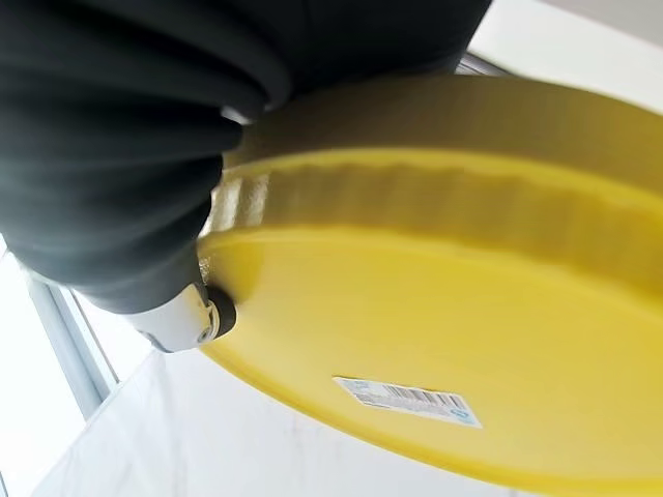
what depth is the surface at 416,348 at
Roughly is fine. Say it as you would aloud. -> twelve centimetres
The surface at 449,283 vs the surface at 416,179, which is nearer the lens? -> the surface at 416,179
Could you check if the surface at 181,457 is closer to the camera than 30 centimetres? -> no
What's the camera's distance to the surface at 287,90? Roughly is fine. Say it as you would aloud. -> seven centimetres
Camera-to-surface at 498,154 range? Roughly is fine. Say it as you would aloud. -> six centimetres
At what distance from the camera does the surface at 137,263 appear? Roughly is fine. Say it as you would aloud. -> seven centimetres
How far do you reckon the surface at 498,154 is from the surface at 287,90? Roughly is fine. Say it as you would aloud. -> four centimetres
